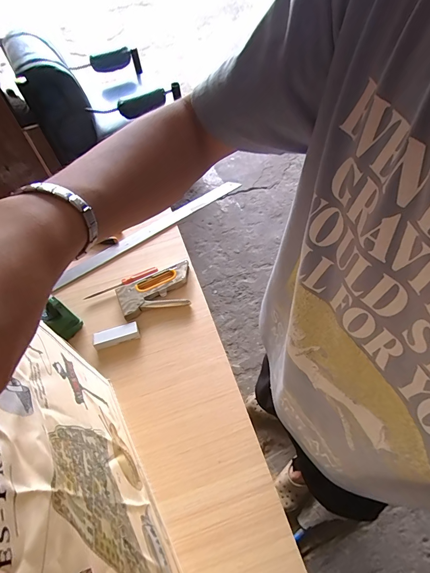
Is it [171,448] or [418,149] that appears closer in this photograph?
[418,149]

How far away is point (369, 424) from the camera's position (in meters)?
0.32

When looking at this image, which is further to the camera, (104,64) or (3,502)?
(104,64)

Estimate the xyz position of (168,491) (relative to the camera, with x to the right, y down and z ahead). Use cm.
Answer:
(-7.3, 32.4, 50.4)

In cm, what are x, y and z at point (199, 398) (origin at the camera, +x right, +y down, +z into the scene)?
(-2.9, 20.4, 58.0)

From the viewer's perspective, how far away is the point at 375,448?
1.039 feet

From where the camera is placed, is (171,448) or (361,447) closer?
(361,447)

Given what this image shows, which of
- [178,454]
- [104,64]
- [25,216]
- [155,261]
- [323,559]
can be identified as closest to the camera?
[25,216]

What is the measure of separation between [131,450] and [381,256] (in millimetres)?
464

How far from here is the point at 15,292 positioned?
6.11 inches

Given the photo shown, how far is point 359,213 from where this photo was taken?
0.25 metres

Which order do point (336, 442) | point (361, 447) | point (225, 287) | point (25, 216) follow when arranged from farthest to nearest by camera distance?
point (225, 287), point (336, 442), point (361, 447), point (25, 216)

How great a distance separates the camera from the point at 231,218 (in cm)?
200.1

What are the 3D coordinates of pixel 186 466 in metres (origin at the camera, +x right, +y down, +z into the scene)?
(-0.046, 0.294, 0.522)

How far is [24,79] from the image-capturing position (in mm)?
1517

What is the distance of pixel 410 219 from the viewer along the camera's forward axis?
8.28 inches

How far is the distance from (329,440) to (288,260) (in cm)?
22.6

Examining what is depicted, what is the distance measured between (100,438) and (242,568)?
0.27 m

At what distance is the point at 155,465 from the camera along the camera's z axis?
1.726 ft

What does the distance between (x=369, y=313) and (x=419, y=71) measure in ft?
0.58

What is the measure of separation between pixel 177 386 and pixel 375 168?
1.623ft

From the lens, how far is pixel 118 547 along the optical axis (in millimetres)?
301

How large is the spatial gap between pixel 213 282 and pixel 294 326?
1.36 metres
